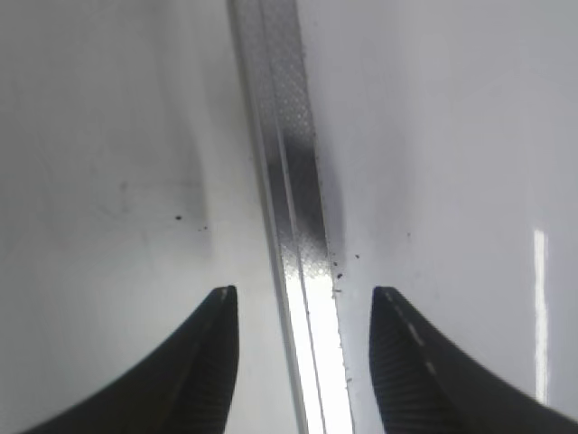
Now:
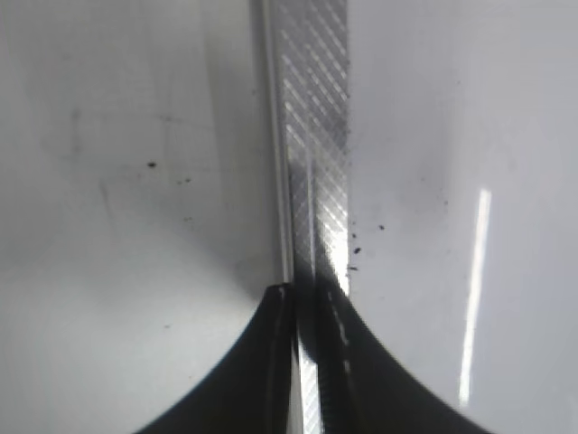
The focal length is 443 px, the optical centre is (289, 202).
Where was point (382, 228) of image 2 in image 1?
[358, 256]
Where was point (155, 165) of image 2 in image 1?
[181, 218]
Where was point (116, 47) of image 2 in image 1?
[151, 136]
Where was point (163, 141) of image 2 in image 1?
[185, 199]
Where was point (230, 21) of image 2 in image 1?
[228, 112]
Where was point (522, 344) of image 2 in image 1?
[501, 358]
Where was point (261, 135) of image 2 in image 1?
[256, 190]
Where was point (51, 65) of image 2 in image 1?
[107, 152]
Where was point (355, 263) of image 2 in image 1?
[339, 286]
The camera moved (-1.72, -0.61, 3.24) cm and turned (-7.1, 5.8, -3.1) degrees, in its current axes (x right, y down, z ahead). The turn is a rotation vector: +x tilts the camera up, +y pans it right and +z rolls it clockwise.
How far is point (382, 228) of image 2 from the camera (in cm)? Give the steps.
Match in image 1: (358, 256)
Lens distortion: small
Corrected for the turn = (358, 256) rotated by (7.1, -5.8, 3.1) degrees = (311, 203)
Parallax in x = 311 − 382 = -71 px
Pixels from centre = 311 − 289 = 22 px
Depth = (focal length × move right − pixels from centre × move ahead) / parallax = (443 × (-1.72) − 22 × 3.24) / (-71) = (-761.96 − 71.28) / (-71) = -833.24 / (-71) = 11.7 cm
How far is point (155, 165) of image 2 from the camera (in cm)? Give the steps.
Match in image 1: (181, 218)
Lens distortion: small
Corrected for the turn = (181, 218) rotated by (7.1, -5.8, 3.1) degrees = (132, 155)
Parallax in x = 132 − 155 = -23 px
Pixels from centre = 132 − 289 = -157 px
Depth = (focal length × move right − pixels from centre × move ahead) / parallax = (443 × (-1.72) − (-157) × 3.24) / (-23) = (-761.96 − (-508.68)) / (-23) = -253.28 / (-23) = 11.0 cm
